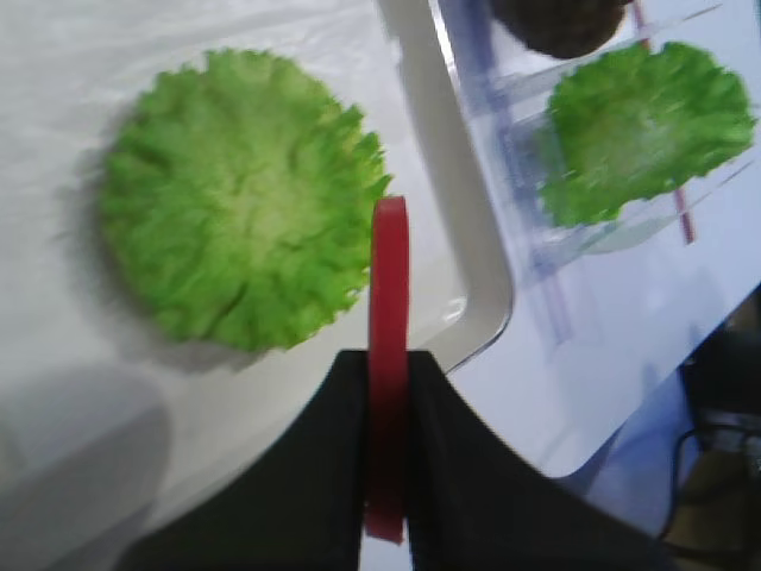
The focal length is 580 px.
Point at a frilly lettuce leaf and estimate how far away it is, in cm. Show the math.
Location: (238, 204)
Opposite edges: (208, 342), (274, 55)
Span in the image = sqrt((274 - 208)**2 + (342 - 55)**2) = 294 px
Actual span ~ 11.6 cm
Depth = focal length * actual span / span in the image = 580 * 11.6 / 294 = 22.9 cm
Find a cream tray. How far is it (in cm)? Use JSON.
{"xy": [477, 262], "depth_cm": 31.0}
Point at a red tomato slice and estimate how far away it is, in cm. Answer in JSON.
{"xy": [389, 287], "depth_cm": 10.2}
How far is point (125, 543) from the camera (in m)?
0.215
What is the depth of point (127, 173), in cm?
20.2
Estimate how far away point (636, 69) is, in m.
0.303
